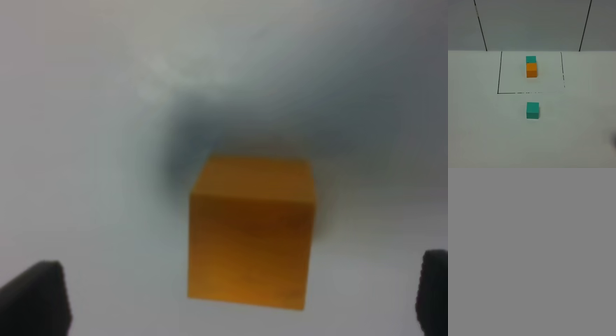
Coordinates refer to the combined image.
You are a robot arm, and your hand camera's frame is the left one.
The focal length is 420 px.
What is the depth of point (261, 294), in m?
0.14
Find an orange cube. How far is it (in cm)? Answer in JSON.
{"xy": [252, 232], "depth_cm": 13.7}
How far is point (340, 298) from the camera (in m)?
0.18
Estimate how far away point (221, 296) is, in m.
0.14
